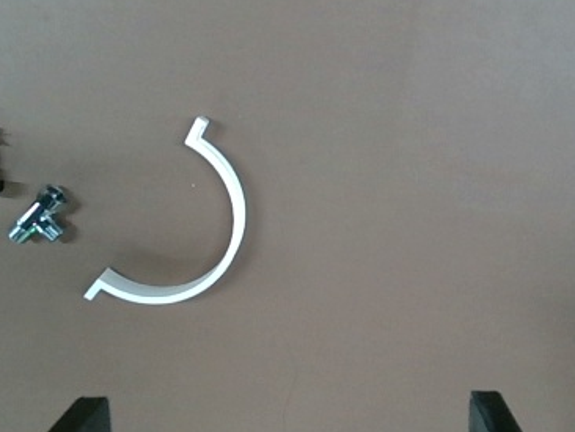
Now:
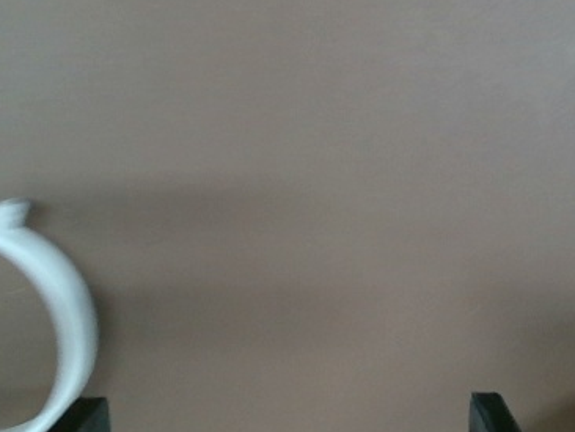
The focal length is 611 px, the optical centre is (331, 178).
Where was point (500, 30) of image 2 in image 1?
[572, 37]
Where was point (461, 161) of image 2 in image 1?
[530, 128]
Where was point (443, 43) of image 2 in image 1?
[530, 41]
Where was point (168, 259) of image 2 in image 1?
[309, 175]
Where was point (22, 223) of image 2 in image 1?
[205, 135]
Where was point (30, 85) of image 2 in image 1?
[226, 34]
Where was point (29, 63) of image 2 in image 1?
[227, 18]
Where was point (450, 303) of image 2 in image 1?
[506, 230]
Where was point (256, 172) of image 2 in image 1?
[383, 118]
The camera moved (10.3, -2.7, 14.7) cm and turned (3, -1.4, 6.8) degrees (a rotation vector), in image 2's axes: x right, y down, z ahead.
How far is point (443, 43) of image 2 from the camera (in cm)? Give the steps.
In image 1: (530, 41)
Lens distortion: small
With the camera's turn undone = (530, 41) rotated by (-3, 1.4, -6.8) degrees = (529, 50)
Parallax in x = 529 - 443 = 86 px
Pixels from centre = 529 - 331 = 198 px
Depth = (focal length × move right - pixels from centre × move ahead) / parallax = (611 × 10.3 - 198 × 14.7) / 86 = (6293.3 - 2910.6) / 86 = 3382.7 / 86 = 39.3 cm
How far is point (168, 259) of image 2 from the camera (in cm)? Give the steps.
In image 1: (309, 175)
Lens distortion: small
With the camera's turn undone = (309, 175) rotated by (-3, 1.4, -6.8) degrees = (326, 209)
Parallax in x = 326 - 168 = 158 px
Pixels from centre = 326 - 331 = -5 px
Depth = (focal length × move right - pixels from centre × move ahead) / parallax = (611 × 10.3 - (-5) × 14.7) / 158 = (6293.3 - (-73.5)) / 158 = 6366.8 / 158 = 40.3 cm
